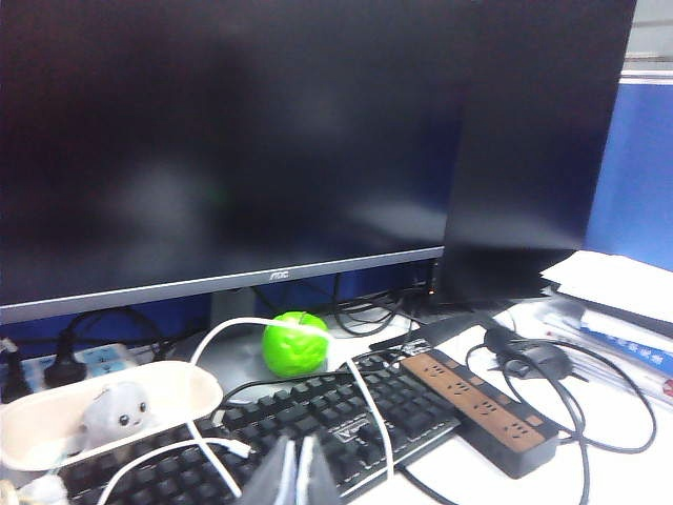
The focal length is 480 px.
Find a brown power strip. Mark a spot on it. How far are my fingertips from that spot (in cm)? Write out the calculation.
Where the fingertips would meet: at (298, 445), depth ≈ 9.5 cm
Brown power strip: at (501, 426), depth ≈ 50.5 cm
Ahead = object depth − fingertip depth = 50.5 − 9.5 = 41.0 cm
Right of the fingertips ≈ 17.3 cm
Down from the fingertips ≈ 14.4 cm
Distance = √(ahead² + right² + down²) = √(41.0² + 17.3² + 14.4²) = 46.8 cm
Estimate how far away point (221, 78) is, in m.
0.453
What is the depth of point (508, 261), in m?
0.840
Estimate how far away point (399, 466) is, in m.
0.461
